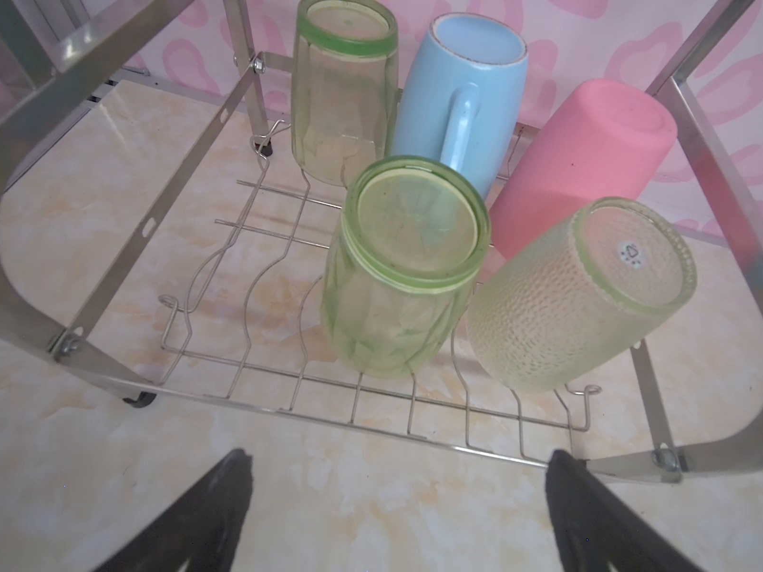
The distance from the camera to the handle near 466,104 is 17.0 centimetres.
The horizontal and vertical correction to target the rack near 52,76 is 12.2 centimetres left and 9.9 centimetres up.
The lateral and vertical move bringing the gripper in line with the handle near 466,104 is 4.0 centimetres right and 9.2 centimetres up.
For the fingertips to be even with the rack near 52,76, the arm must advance 7.5 centimetres.
